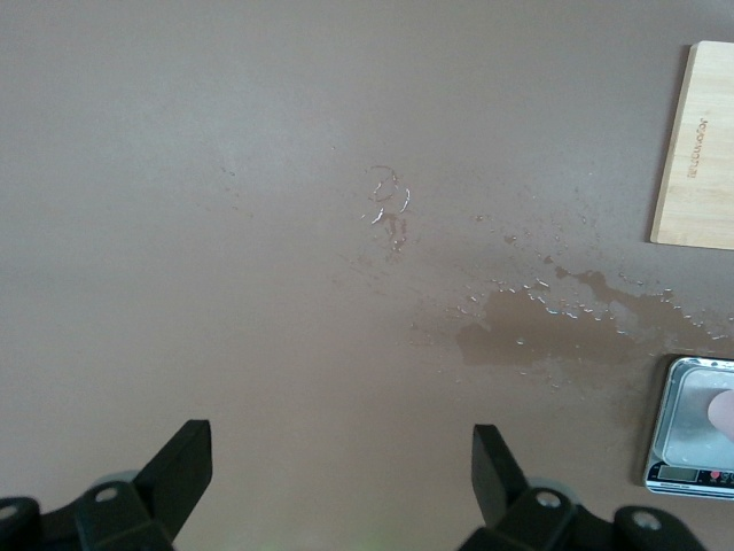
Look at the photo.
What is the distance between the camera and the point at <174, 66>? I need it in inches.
It's roughly 21.3 in from the lens.
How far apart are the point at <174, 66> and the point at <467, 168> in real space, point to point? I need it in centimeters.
Around 38.3 cm, point to point.
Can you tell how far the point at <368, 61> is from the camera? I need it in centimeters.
Somewhere near 53.8 cm.
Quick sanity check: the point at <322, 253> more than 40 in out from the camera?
No.
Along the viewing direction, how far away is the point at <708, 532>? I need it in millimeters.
Around 656 mm.
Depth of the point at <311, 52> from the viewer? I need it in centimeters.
About 53.7 cm from the camera.
